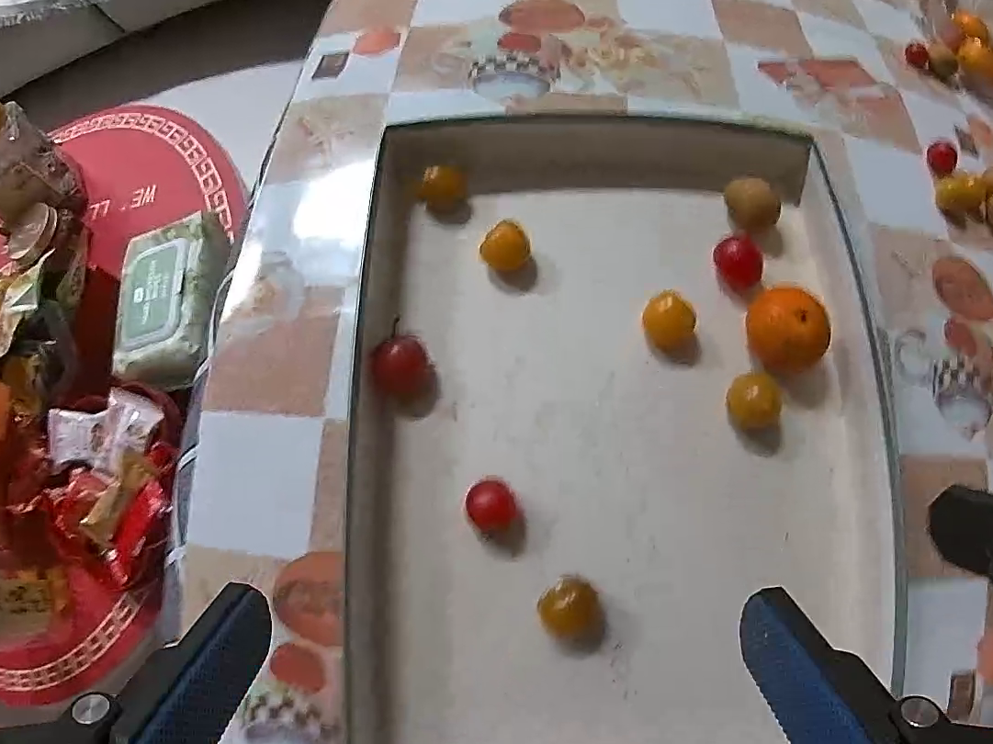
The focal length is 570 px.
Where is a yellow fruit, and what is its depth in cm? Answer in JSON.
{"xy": [668, 318], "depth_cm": 21.7}
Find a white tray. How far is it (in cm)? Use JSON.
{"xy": [484, 732], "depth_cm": 20.0}
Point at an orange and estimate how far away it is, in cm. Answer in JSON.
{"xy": [784, 318], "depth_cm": 20.4}
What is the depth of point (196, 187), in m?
0.510
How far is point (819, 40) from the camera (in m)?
0.278
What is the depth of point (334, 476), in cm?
23.4
